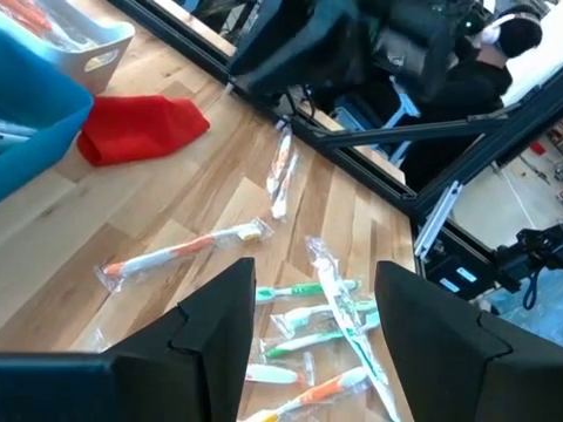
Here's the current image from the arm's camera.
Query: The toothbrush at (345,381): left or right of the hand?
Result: right
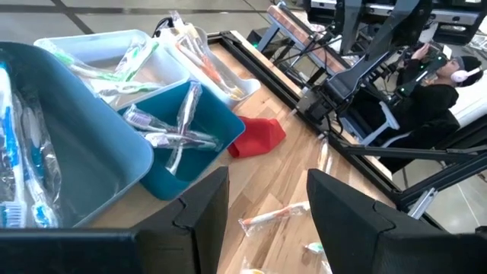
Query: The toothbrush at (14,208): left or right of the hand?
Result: left
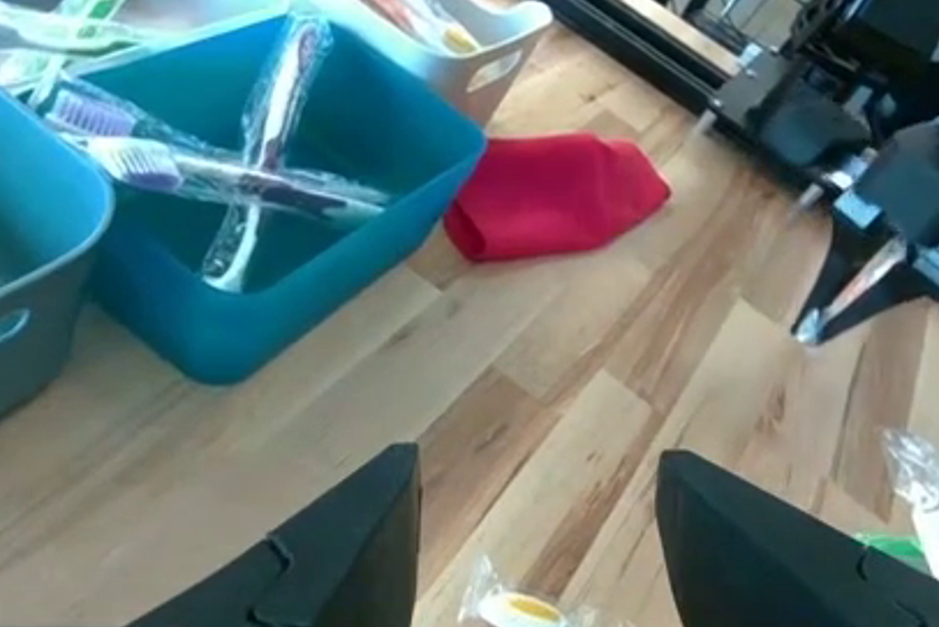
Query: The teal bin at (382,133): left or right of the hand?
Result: left
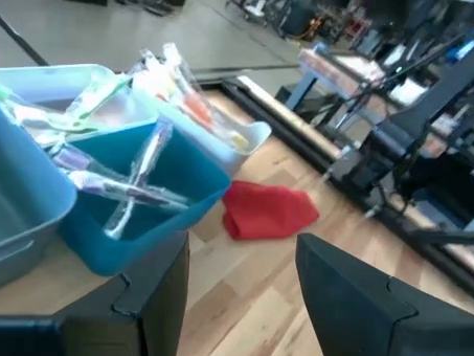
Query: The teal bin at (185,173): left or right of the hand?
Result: left
